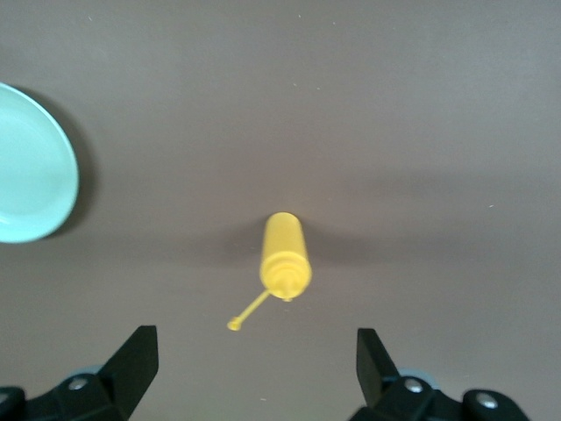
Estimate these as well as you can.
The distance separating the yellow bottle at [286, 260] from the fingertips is 159 millimetres.
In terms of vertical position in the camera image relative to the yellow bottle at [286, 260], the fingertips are further down.
